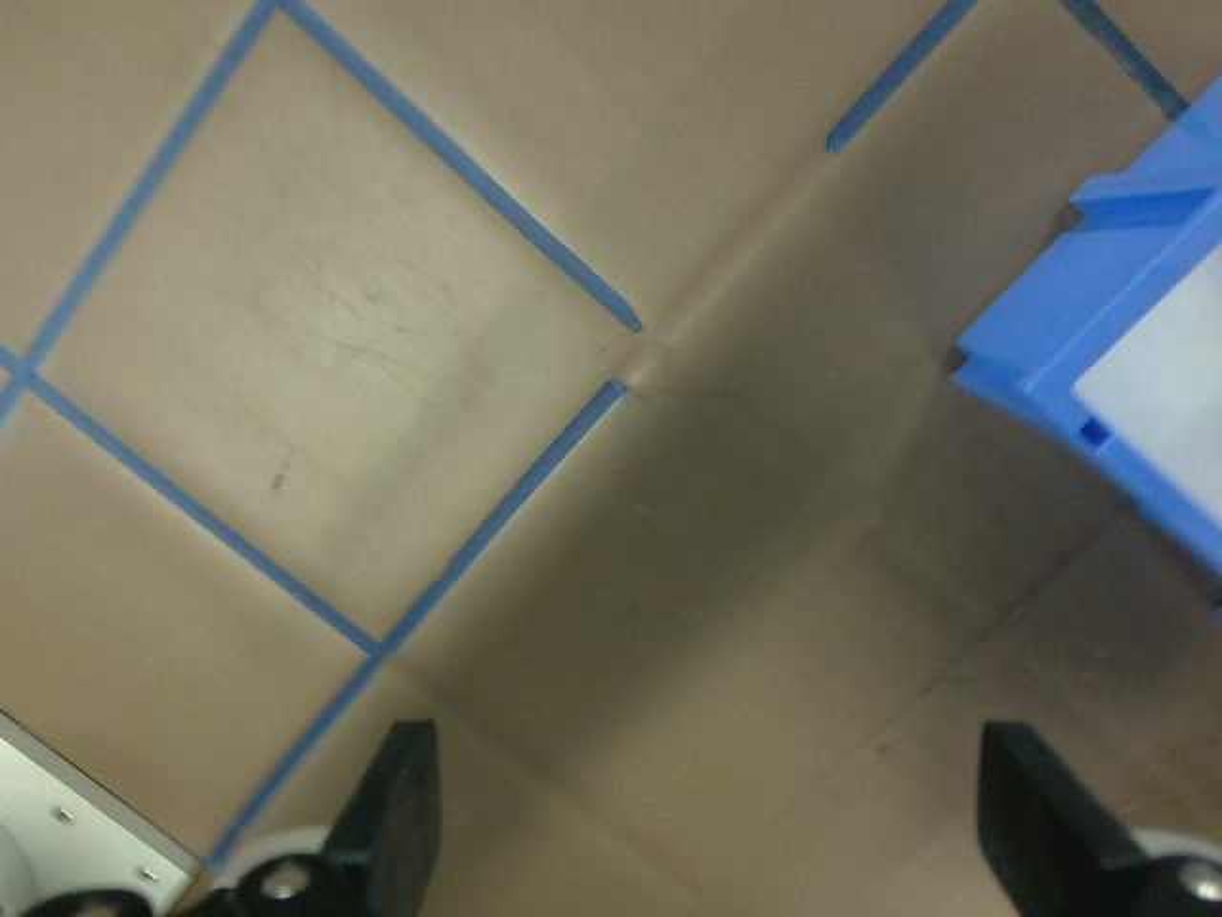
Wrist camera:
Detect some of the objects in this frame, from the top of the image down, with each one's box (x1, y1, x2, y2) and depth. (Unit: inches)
blue plastic bin: [957, 80, 1222, 575], 14.0 in
white metal plate: [0, 716, 199, 913], 21.2 in

